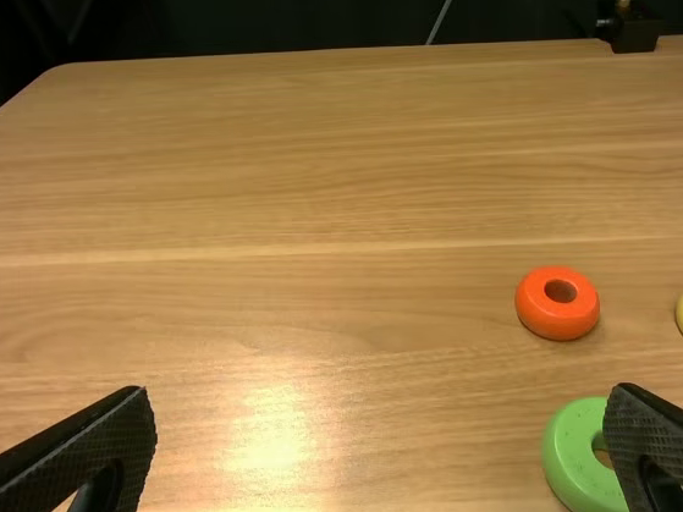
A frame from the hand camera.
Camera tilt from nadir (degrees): 47
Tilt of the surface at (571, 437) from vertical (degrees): 86
